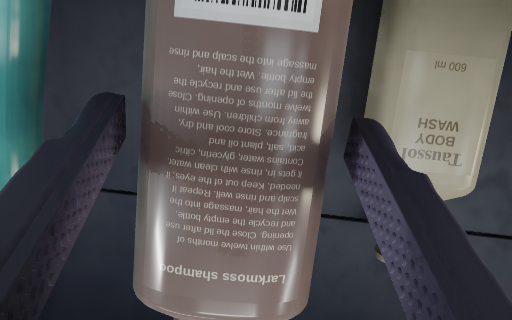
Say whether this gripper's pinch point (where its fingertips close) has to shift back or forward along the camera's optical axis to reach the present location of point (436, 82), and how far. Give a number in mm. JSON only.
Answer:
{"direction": "forward", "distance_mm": 158}

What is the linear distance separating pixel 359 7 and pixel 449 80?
4.58 inches

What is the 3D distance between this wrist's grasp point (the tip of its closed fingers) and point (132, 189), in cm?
30.7

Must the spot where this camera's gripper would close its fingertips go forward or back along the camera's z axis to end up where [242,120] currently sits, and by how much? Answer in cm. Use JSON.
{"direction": "back", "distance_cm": 3.3}

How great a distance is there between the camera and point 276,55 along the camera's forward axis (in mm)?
131

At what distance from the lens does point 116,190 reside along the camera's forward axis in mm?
457

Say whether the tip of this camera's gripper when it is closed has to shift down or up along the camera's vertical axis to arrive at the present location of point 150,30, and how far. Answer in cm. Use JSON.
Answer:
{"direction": "up", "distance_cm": 2.6}

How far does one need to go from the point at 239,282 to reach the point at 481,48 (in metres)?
0.263

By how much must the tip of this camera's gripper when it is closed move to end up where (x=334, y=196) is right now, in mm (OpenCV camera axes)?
(81, 47, 274)

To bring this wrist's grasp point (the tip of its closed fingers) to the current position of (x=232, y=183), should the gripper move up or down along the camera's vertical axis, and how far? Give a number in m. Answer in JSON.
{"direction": "down", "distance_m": 0.019}

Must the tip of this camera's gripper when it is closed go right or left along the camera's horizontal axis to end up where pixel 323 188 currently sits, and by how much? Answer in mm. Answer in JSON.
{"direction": "right", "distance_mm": 29}

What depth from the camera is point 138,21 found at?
0.411 metres

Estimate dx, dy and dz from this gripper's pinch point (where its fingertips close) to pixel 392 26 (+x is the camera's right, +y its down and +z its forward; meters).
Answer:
(0.103, -0.083, 0.160)

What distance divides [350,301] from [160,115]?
1.262ft

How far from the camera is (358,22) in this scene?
40.2cm

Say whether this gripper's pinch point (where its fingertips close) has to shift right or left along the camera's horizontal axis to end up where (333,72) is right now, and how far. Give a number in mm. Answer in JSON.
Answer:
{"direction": "right", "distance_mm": 30}

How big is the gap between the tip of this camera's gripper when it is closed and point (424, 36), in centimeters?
20.8

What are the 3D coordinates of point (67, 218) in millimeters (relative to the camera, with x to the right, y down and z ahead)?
(-44, 14, 107)

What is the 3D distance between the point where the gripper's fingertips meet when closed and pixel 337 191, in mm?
288

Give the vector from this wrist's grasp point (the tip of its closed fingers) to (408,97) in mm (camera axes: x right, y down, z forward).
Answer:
(115, -33, 161)
